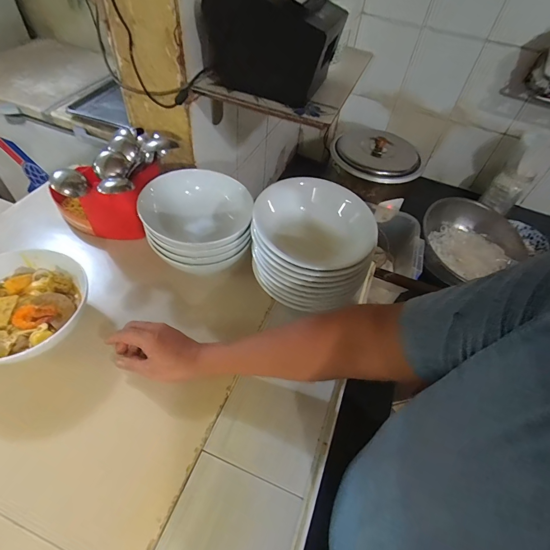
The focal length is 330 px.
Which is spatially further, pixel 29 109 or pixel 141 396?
pixel 29 109

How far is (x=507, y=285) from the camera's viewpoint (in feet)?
0.869

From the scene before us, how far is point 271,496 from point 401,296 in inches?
21.28

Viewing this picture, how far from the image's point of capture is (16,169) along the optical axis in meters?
1.567

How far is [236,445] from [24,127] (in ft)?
4.684

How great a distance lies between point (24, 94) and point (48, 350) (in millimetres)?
1206

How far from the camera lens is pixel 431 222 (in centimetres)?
105.6

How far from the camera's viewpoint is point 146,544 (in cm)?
38.8

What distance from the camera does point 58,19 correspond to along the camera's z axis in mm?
1602

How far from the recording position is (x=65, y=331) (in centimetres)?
49.6

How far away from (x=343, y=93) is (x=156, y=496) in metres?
0.781

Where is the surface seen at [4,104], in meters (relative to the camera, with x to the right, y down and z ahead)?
(-0.974, -0.613, 1.191)

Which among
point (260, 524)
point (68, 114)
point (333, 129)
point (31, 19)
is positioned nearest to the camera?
point (260, 524)

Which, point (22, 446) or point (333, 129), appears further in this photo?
point (333, 129)

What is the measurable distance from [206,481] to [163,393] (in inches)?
5.31

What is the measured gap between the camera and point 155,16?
1.658 ft

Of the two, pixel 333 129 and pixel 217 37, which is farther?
pixel 333 129

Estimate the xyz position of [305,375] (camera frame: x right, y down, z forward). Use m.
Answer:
(0.039, 0.130, 0.426)

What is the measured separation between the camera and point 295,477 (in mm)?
446

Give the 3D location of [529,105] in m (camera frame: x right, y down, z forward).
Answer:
(0.841, -0.560, 1.094)

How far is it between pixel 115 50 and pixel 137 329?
480 millimetres

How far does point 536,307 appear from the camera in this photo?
0.772ft

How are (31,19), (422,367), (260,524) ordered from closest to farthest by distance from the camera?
(422,367) → (260,524) → (31,19)
